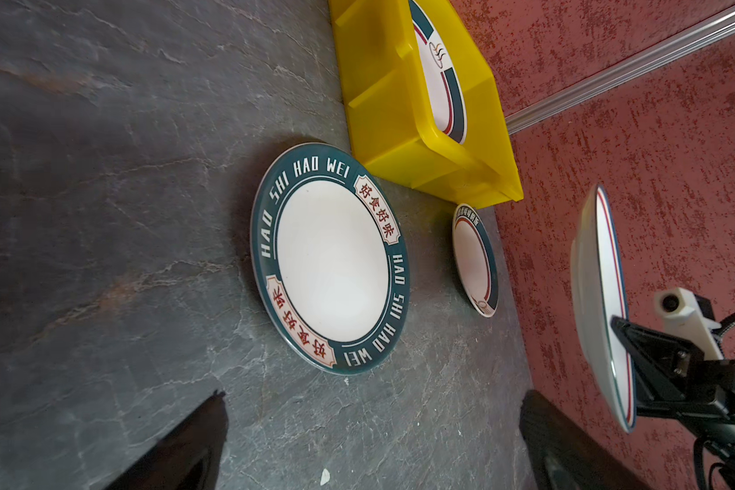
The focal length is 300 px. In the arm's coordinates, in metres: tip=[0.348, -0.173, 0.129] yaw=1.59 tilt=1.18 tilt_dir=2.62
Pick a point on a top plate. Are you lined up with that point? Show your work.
Top plate: pixel (328, 250)
Spot straight below the gripper: (202, 401)
Error right in the picture ≈ 0.076 m
Error up in the picture ≈ 0.108 m
Picture right, in the arm's axes = (cos(yaw), sin(yaw)) = (cos(1.59), sin(1.59)) = (-0.019, 1.000)
Picture up, in the arm's axes = (-sin(yaw), cos(yaw)) = (-1.000, -0.019)
Move = error right × picture right + error up × picture up = 0.076 × (-0.019, 1.000) + 0.108 × (-1.000, -0.019) = (-0.109, 0.074) m
Target = tip + move = (0.348, -0.173) + (-0.109, 0.074) = (0.239, -0.099) m
Distance to move = √((-0.109)² + 0.074²) = 0.132 m
Lined up (within 0.02 m)? 0.132 ≥ 0.02, so no
